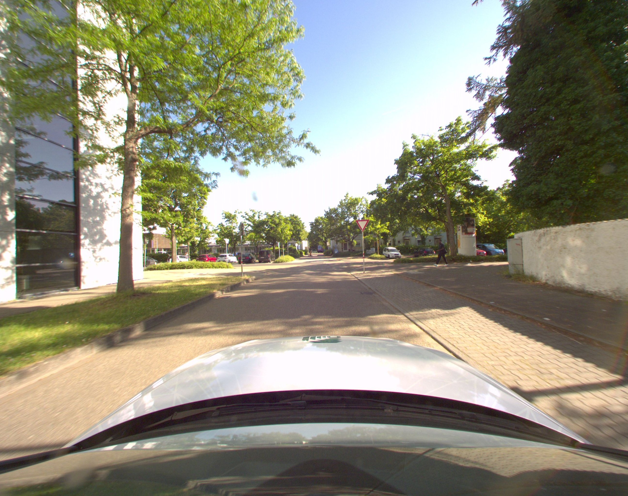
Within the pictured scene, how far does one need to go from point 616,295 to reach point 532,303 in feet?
5.69

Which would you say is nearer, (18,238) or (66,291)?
(18,238)

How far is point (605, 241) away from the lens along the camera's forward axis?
533cm

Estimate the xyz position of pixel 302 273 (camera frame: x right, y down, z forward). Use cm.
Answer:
(-100, 172, 1506)

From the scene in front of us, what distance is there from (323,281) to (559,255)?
8.13 metres

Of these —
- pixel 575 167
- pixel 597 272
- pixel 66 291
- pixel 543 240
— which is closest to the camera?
pixel 597 272

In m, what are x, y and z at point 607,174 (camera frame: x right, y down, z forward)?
(8.97, -2.22, 7.30)

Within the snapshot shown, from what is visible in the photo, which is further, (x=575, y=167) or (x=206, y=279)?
(x=206, y=279)

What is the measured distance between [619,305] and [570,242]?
2040 millimetres

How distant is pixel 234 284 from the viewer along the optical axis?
1047 centimetres

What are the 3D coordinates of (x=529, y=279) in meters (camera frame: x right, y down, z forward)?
(6.90, 1.07, 7.70)

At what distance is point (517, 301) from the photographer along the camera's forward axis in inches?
217

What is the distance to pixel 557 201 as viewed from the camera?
24.5 ft

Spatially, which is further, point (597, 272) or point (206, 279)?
point (206, 279)

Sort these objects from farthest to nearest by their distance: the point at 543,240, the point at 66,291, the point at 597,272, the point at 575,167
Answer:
the point at 66,291 > the point at 575,167 > the point at 543,240 > the point at 597,272

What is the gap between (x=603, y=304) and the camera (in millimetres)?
4855

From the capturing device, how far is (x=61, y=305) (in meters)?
7.20

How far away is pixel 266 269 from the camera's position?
64.5ft

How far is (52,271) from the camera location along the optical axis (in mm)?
10069

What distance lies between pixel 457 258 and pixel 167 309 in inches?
689

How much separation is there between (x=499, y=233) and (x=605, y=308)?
47680 millimetres

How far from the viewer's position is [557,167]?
7.79m

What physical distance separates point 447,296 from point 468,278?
10.1 feet
